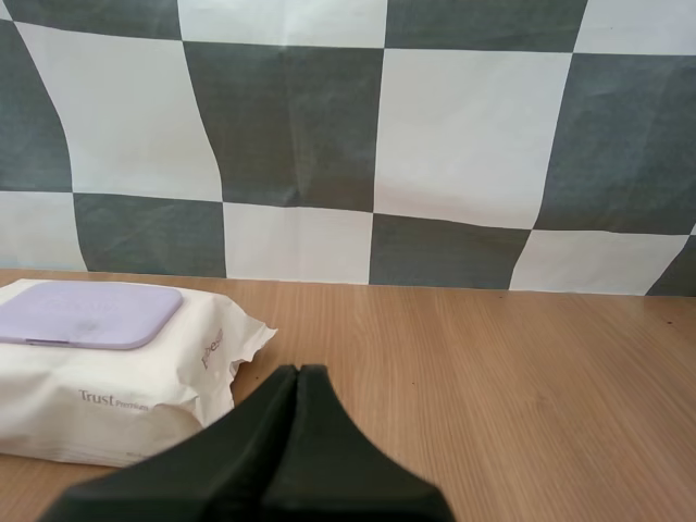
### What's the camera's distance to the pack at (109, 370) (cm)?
23.2 cm

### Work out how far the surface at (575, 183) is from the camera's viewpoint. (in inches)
15.4 in

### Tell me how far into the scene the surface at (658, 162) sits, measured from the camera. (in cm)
38.1 cm

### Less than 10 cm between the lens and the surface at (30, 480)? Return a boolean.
False

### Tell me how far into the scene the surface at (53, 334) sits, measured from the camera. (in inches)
9.6 in

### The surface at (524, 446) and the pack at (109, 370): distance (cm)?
25.1 cm

